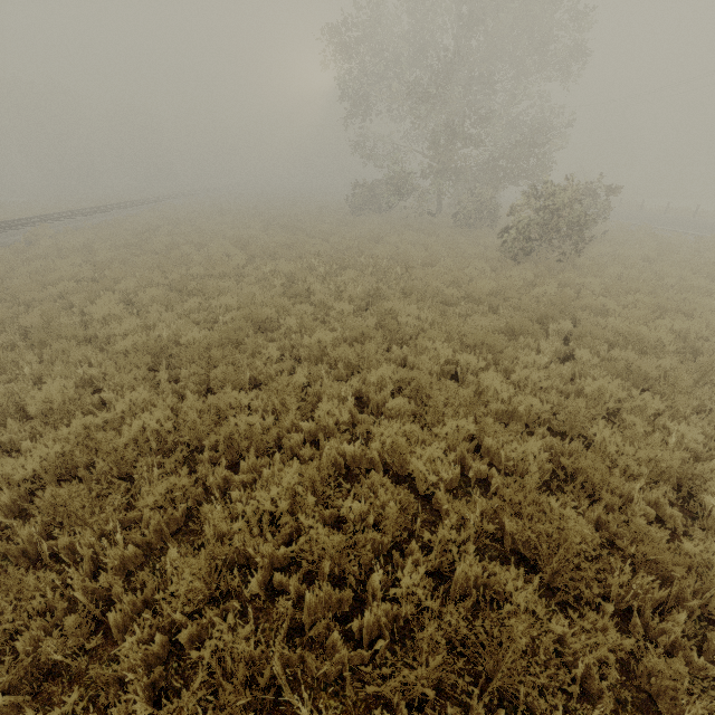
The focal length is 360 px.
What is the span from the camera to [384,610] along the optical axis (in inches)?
117

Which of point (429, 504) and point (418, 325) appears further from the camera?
point (418, 325)

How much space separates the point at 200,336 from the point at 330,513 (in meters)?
4.52

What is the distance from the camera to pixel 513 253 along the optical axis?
13.7 meters

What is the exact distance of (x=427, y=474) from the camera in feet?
13.7

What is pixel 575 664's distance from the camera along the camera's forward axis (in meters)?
2.80

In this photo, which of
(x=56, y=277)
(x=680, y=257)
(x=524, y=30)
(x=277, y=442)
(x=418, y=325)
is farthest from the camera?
(x=524, y=30)

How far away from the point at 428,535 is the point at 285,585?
4.69ft

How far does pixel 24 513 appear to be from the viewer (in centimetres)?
414

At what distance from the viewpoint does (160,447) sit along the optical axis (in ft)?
15.9

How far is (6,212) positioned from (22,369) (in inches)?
1209

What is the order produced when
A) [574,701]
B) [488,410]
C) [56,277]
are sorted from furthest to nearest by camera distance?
[56,277] > [488,410] > [574,701]

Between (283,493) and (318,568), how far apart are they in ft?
2.61

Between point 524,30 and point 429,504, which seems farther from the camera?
point 524,30

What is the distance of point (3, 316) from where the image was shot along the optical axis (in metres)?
7.95

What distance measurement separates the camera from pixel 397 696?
2432 millimetres

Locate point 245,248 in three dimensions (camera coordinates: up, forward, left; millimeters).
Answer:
(4475, 14688, 4613)

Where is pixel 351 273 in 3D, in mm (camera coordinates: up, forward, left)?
(2715, 11508, 198)

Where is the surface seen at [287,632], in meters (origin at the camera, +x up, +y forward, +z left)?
(-2.38, 3.09, 0.60)

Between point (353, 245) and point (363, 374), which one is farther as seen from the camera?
point (353, 245)

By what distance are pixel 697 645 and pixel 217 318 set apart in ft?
30.4

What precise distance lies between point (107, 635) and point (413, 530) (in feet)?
9.68
